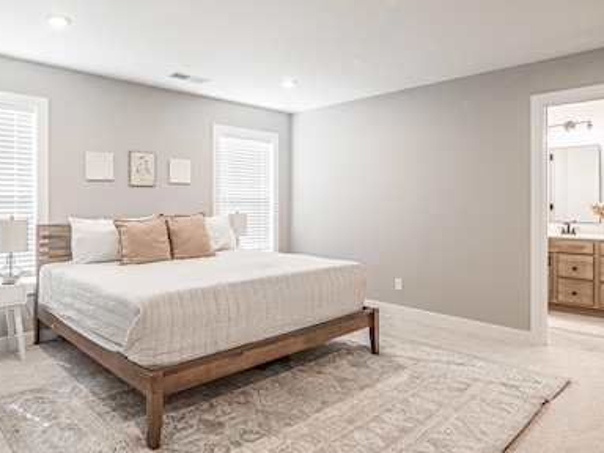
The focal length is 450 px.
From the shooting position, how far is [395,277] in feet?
17.0

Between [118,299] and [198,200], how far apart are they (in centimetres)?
281

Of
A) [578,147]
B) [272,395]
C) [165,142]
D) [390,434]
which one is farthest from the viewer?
[578,147]

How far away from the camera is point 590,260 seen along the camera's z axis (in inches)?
205

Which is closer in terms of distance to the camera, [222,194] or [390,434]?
[390,434]

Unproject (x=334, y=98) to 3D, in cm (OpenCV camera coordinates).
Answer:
(38, -158, 540)

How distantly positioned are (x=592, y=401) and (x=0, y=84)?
513cm

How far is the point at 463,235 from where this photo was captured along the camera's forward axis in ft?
15.1

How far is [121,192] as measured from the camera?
4.56 meters

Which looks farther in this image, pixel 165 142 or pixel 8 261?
pixel 165 142

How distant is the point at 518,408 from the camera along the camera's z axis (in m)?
2.90

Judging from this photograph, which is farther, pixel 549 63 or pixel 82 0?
pixel 549 63

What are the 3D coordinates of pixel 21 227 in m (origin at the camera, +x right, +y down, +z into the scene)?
(-2.31, 0.00, 3.53)

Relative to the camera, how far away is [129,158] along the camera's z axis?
458cm

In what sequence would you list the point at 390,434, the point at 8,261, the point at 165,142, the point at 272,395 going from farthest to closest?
the point at 165,142, the point at 8,261, the point at 272,395, the point at 390,434

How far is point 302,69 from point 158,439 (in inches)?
131

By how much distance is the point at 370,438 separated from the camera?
252 cm

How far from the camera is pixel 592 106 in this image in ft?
16.8

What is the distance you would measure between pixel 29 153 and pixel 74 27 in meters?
1.42

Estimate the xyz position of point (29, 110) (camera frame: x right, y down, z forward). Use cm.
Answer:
(-251, -107, 389)

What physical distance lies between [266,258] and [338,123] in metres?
2.39

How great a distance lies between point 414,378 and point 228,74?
3.22m

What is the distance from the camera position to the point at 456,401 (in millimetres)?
2978
